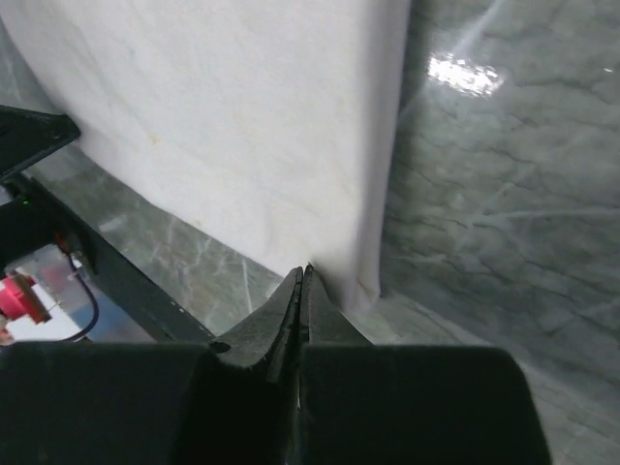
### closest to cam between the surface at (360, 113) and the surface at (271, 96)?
The surface at (360, 113).

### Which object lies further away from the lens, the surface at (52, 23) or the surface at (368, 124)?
The surface at (52, 23).

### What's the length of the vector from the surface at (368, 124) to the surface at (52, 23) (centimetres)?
19.2 cm.

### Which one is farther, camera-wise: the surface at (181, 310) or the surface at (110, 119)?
The surface at (181, 310).

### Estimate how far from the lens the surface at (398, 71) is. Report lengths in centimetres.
10.0 cm.

